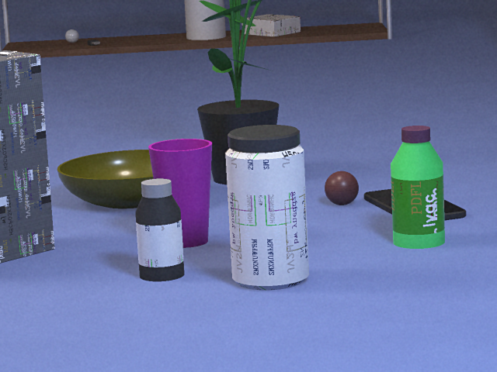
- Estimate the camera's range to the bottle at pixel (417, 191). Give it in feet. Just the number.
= 5.9
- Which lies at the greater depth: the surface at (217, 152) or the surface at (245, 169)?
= surface at (217, 152)
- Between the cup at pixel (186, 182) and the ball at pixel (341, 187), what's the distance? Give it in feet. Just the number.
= 0.8
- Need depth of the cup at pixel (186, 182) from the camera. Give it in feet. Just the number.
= 6.1
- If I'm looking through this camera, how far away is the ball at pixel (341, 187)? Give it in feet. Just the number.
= 6.6
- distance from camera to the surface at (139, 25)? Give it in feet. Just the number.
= 12.3
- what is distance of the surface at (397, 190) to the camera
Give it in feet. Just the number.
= 6.0
